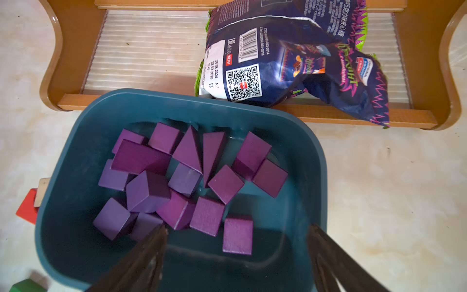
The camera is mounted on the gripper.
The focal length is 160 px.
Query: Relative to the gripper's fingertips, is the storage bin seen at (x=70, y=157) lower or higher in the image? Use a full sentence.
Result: In the image, the storage bin seen at (x=70, y=157) appears higher than the gripper's fingertips.
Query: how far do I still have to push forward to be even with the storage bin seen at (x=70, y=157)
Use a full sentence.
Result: Along where the gripper points, the separation between its tips and the storage bin seen at (x=70, y=157) is 74 mm.
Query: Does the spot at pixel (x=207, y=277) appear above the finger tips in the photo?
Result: No.
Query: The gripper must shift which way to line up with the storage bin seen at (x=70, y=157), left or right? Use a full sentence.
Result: In the photo, the storage bin seen at (x=70, y=157) is found to the left of the gripper.
